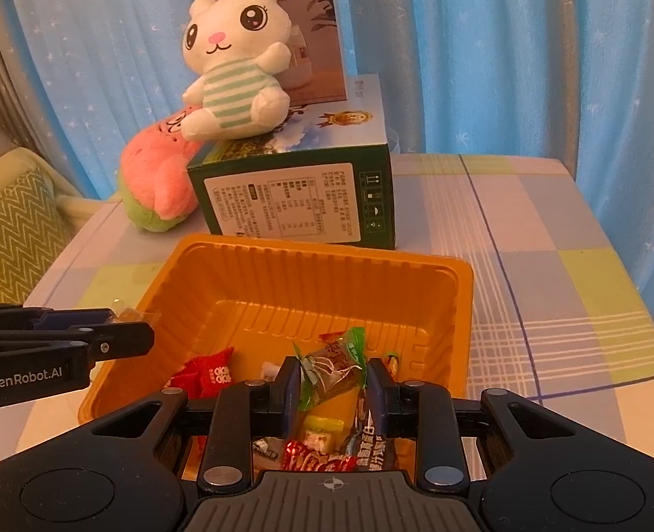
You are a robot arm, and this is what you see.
### Estimate the real-world distance between the point at (x=140, y=245) and the point at (x=259, y=281). Measure in centimeters. No need to be exact. Spell it out.
Twenty-five centimetres.

### Estimate the real-world distance between the point at (x=198, y=412) and the point at (x=109, y=91). Measure in centimeters. No need to be exact. Spell it out.
One hundred nine centimetres.

### Estimate the real-world distance between the point at (x=527, y=23) and the point at (x=197, y=353). Measure in centimeters. No need to be exact. Spell it out.
Sixty-two centimetres.

### The point at (x=173, y=213) and the point at (x=140, y=245): which of them is farther from the lens?
The point at (x=140, y=245).

### How far back from the lens is the point at (x=197, y=353), in centimeters? No need to be exact. Spell it out.
Thirty-four centimetres.

### How much distance separates the camera from the point at (x=109, y=91), in centimeters? No need to be exact. Spell it out.
Eighty-five centimetres.

### What distance separates the point at (x=527, y=23) from the camera, in centimeters? No need to be exact. Spell it out.
Forty-two centimetres.

